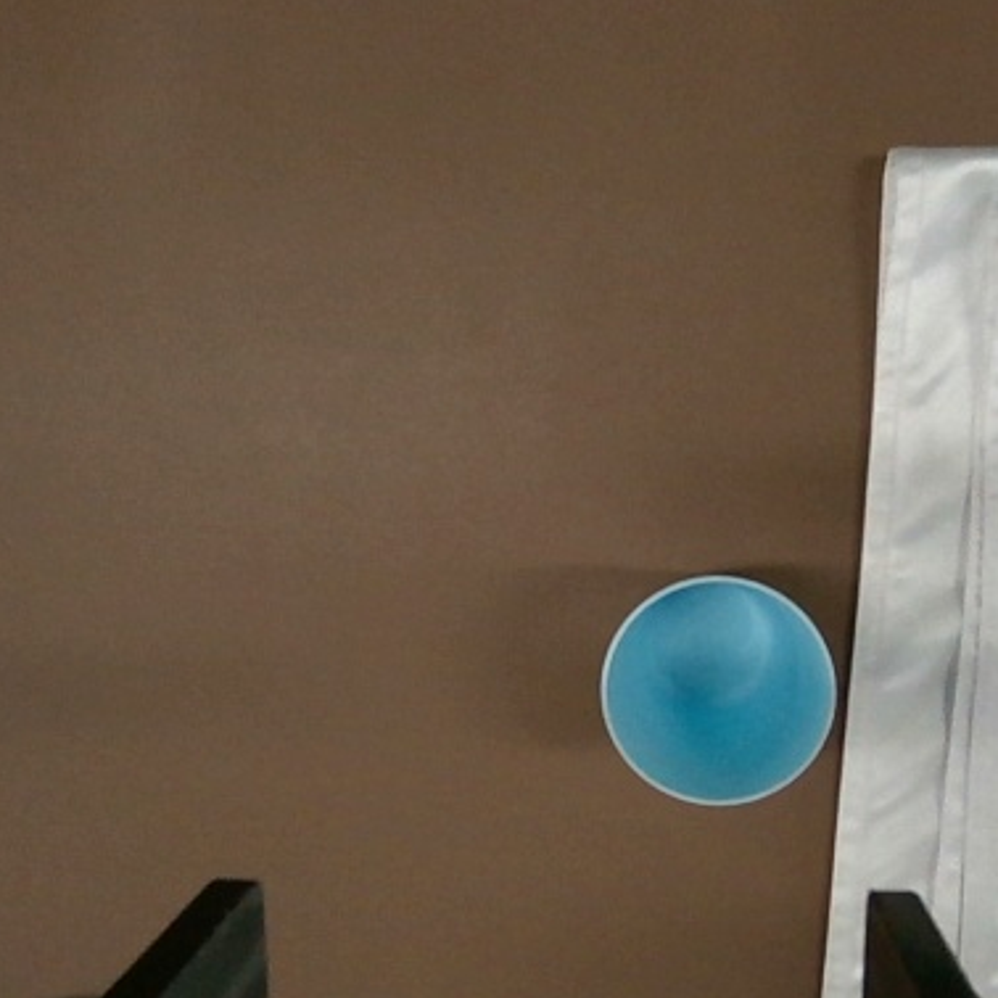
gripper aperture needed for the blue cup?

8 centimeters

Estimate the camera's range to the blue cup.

42 centimeters

